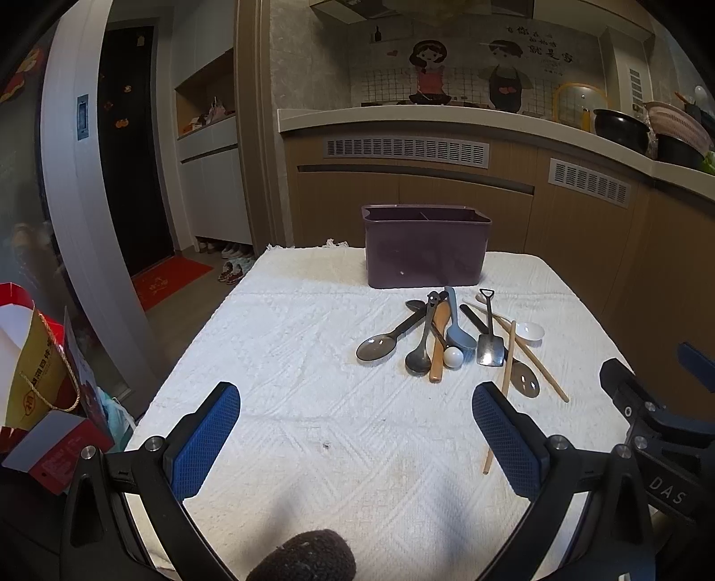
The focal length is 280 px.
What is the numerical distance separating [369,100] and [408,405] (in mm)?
1590

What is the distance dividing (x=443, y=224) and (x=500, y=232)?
0.56 m

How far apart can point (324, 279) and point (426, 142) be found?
0.63m

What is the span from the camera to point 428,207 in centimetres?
41.8

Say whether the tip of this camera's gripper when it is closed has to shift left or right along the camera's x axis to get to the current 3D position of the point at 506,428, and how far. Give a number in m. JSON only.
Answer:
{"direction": "right", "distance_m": 0.050}

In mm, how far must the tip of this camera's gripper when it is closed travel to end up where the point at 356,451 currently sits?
110

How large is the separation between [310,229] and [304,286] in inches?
31.90

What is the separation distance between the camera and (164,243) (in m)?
1.91

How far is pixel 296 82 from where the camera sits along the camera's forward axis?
910mm

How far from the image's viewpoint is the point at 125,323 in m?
0.66

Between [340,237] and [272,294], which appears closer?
[272,294]

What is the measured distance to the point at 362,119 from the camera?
0.77 metres

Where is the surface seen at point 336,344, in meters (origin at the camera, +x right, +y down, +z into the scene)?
(-0.022, 0.047, 0.312)

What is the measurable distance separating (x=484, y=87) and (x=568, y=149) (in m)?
0.72

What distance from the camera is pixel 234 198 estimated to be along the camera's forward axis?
154.3cm

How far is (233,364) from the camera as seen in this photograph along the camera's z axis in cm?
28.7

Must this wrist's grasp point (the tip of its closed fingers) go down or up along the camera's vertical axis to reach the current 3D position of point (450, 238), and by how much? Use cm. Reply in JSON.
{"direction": "up", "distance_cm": 12.7}

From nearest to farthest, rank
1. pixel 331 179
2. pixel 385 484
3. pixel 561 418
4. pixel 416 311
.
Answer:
1. pixel 385 484
2. pixel 561 418
3. pixel 416 311
4. pixel 331 179

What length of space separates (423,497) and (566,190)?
0.86 metres

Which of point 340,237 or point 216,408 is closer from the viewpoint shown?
point 216,408

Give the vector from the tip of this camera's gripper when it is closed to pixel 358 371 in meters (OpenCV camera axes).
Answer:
(0.003, 0.035, 0.147)

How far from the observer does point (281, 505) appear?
0.523ft

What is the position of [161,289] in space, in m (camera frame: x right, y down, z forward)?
(-1.330, -0.096, 1.534)

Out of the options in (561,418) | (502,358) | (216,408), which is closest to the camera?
(216,408)

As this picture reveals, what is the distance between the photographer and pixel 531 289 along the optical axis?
39.7 centimetres

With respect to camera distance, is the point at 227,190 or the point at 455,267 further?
the point at 227,190

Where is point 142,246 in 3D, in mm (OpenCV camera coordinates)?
(-1767, -478, 1732)
